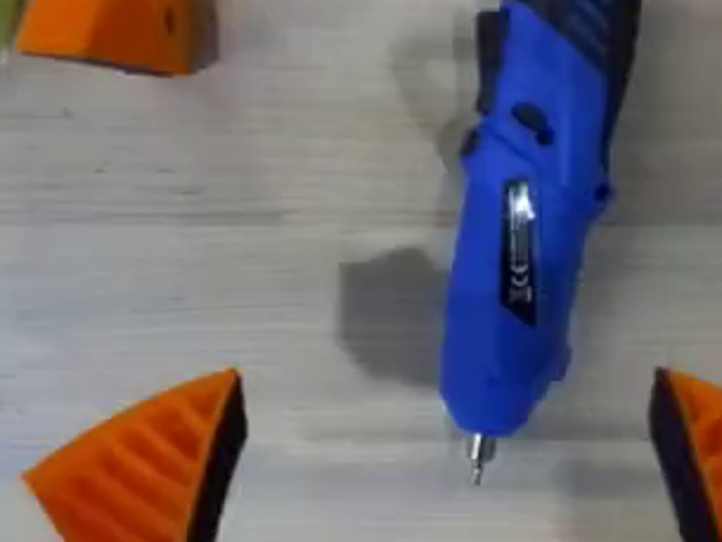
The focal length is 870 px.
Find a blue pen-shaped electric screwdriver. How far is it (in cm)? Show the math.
Pixel: (557, 39)
Edges: (466, 203), (597, 218)
Span in pixels = sqrt((597 - 466)^2 + (218 - 203)^2) = 132 px
Actual span ≈ 4.7 cm
Depth = focal length * actual span / span in pixels = 870 * 4.7 / 132 = 31.0 cm
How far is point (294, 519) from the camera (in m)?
0.377
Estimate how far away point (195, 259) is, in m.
0.349
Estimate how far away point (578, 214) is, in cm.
30.1
